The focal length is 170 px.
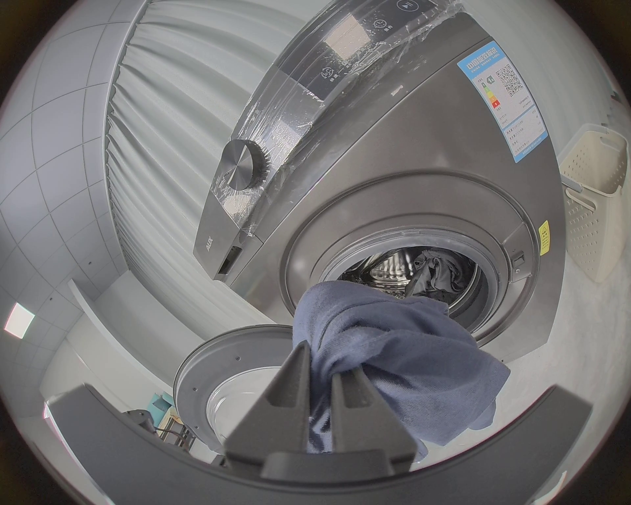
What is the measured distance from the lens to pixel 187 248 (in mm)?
1208

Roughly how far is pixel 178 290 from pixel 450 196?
263.8 cm

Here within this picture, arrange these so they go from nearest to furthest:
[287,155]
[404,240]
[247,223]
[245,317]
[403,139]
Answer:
[403,139]
[287,155]
[404,240]
[247,223]
[245,317]

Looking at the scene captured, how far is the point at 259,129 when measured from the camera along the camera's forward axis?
153 mm

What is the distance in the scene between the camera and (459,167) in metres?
0.122

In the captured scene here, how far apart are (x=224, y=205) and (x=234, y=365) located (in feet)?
0.970

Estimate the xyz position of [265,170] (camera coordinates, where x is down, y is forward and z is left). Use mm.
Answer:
(-90, 172, 55)

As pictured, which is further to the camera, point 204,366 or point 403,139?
point 204,366

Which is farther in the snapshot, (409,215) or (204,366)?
(204,366)

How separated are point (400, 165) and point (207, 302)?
209.1 cm

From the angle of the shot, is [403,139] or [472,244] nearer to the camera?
[403,139]

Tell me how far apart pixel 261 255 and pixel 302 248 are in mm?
71

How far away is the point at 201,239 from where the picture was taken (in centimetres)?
30.1

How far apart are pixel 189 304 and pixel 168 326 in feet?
4.775

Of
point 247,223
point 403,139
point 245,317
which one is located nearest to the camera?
point 403,139

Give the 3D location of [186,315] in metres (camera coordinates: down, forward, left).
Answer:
(1.065, 2.355, 2.184)

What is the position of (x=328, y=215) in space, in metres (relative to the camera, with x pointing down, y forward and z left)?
(-0.044, 0.202, -0.015)

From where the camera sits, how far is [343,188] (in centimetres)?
17.0

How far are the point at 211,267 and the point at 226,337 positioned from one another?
14.9 centimetres

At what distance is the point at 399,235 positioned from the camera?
0.619 feet

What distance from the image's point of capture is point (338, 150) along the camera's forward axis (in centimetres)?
14.7

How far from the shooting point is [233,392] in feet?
0.872

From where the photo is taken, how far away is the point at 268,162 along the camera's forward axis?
16.7 cm
